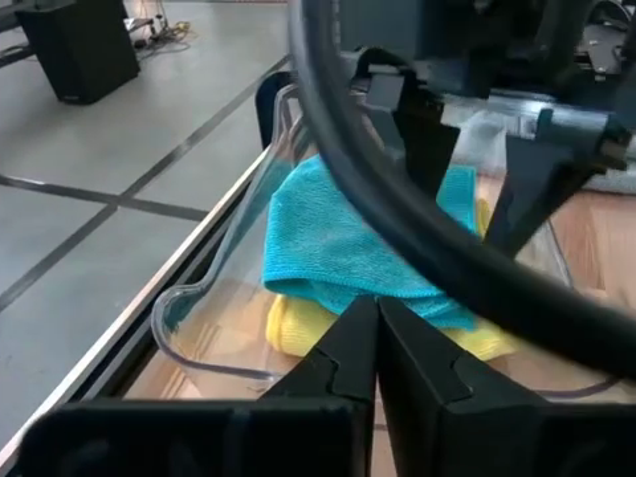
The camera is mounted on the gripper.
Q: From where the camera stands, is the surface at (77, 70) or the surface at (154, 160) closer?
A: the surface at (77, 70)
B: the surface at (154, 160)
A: B
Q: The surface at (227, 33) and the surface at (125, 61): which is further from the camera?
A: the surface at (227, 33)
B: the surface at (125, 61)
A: A
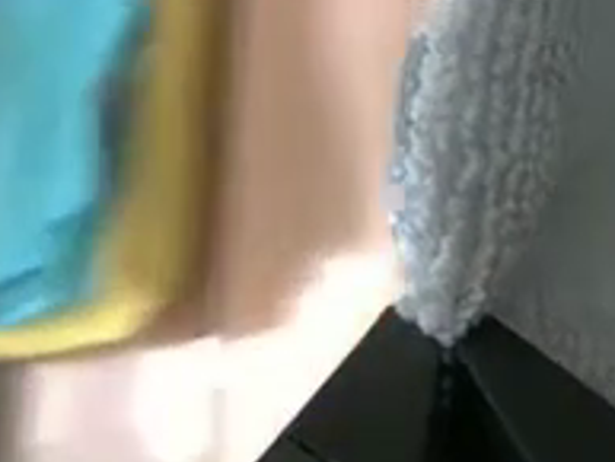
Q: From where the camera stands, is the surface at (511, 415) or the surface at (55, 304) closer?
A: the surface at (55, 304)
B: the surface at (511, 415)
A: B
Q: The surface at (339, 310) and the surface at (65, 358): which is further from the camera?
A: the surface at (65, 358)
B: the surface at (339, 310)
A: A
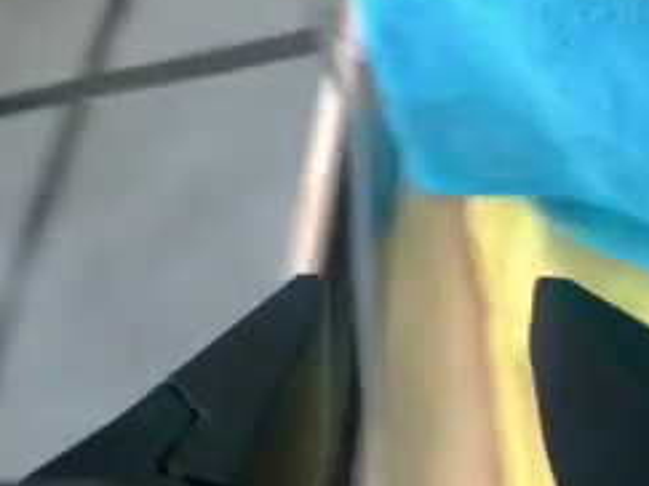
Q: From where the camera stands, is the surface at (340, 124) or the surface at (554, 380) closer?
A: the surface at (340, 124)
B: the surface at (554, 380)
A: B
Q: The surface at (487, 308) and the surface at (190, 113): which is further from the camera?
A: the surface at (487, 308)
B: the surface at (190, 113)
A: B
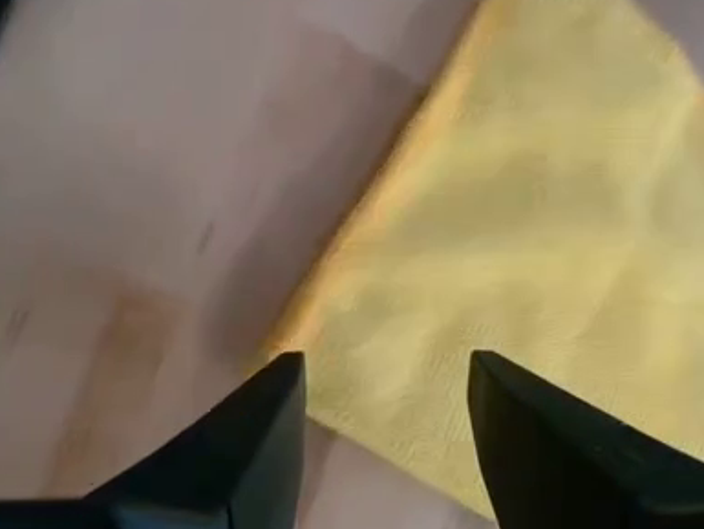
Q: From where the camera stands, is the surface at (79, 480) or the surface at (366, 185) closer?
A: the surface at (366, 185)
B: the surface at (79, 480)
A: B
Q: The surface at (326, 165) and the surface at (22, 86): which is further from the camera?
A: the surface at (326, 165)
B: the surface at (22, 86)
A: A
